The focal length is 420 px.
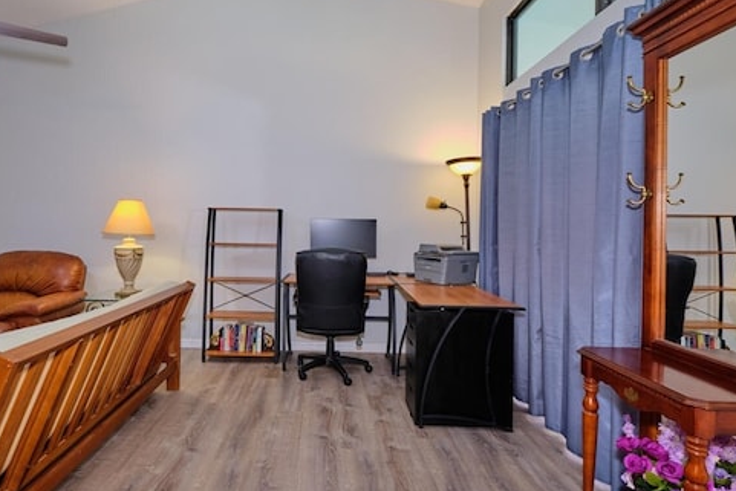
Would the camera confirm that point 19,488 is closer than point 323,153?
Yes

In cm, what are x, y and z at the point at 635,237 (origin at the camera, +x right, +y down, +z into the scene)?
(113, -4, 190)

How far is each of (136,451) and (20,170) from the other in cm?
329

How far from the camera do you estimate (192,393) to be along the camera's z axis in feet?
9.34

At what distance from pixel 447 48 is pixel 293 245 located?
2.41 meters

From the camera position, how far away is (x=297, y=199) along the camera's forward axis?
13.0 feet

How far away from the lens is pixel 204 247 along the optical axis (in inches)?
155

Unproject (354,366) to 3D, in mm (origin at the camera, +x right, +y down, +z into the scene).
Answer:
(-143, 1061, 3687)

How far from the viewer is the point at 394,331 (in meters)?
3.86

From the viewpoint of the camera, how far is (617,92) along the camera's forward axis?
1950 millimetres

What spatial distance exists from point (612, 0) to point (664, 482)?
2193mm

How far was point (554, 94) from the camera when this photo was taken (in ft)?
8.15

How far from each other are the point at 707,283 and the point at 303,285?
7.44 feet

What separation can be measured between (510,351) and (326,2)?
3.51m

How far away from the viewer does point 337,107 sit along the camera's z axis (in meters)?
3.99

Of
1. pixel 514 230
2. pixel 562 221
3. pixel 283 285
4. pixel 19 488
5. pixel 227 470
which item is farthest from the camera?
pixel 283 285

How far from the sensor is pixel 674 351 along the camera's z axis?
1508mm

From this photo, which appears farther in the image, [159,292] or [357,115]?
[357,115]

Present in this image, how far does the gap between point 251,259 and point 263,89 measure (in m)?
1.66

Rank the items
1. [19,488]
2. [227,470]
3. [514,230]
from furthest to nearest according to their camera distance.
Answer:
[514,230]
[227,470]
[19,488]

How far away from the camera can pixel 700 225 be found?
153cm

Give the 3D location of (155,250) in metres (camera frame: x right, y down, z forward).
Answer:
(-2.10, 0.04, 3.88)

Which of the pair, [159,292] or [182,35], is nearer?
[159,292]
